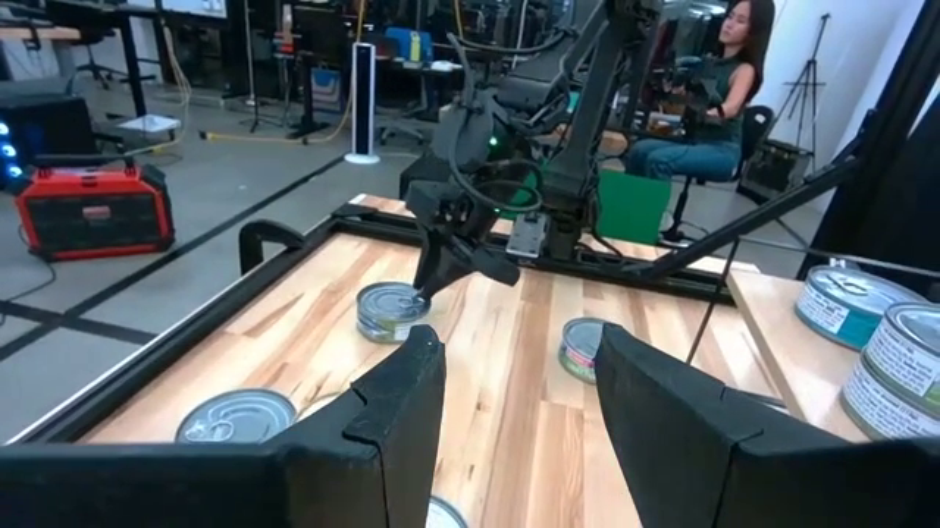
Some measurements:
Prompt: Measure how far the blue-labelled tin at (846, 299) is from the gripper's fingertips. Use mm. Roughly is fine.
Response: I estimate 363 millimeters.

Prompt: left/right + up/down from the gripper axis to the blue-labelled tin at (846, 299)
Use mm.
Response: It's 268 millimeters to the right and 87 millimeters down in the gripper's frame.

